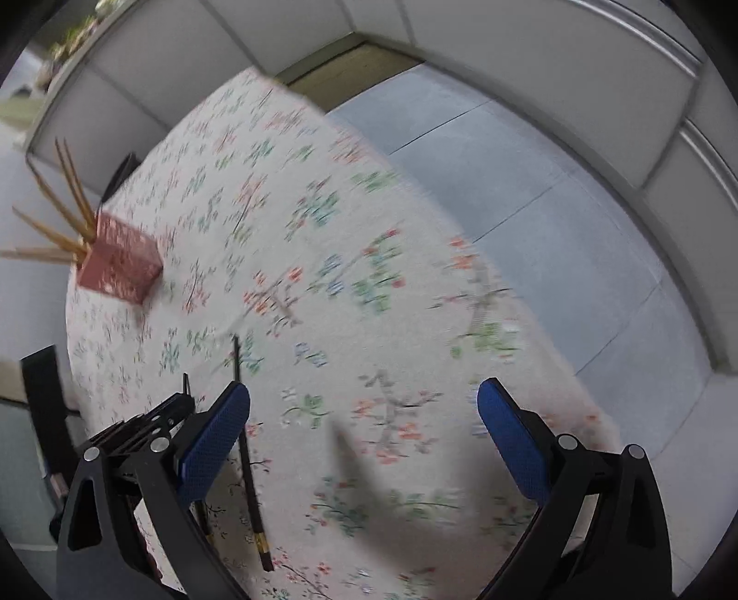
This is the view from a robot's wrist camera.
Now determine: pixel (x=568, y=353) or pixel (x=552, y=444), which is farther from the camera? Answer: Pixel (x=568, y=353).
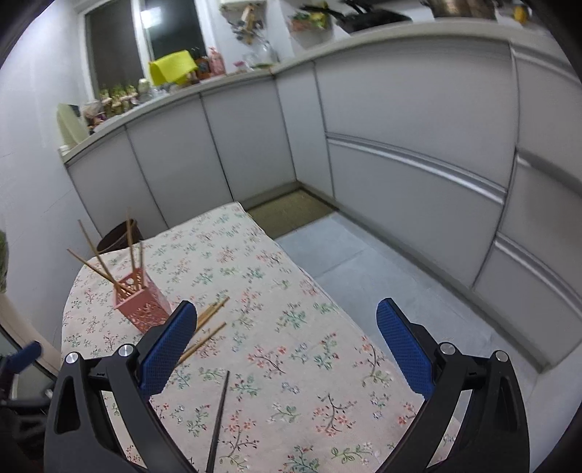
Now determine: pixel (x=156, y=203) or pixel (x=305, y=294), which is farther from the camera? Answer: Pixel (x=156, y=203).
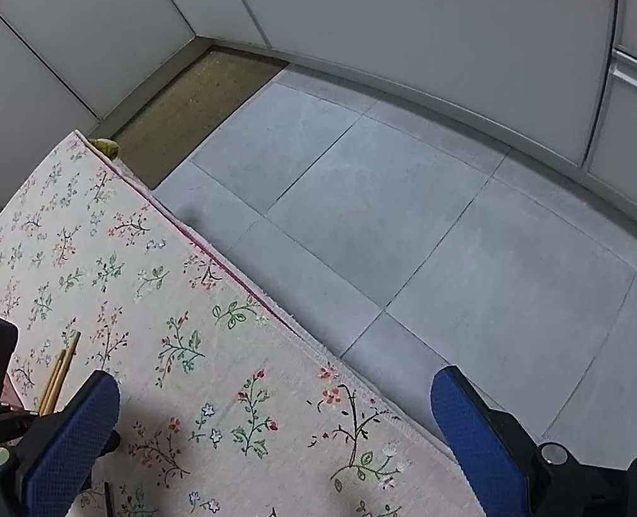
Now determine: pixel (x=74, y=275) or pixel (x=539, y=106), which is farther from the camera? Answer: Pixel (x=539, y=106).
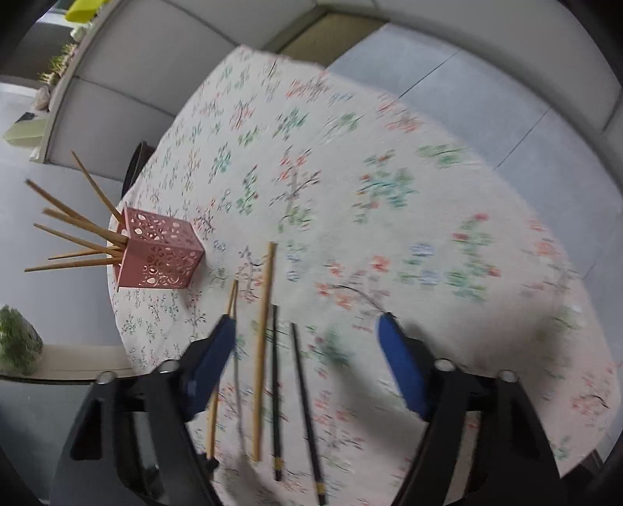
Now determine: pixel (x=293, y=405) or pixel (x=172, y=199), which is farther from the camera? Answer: Pixel (x=172, y=199).
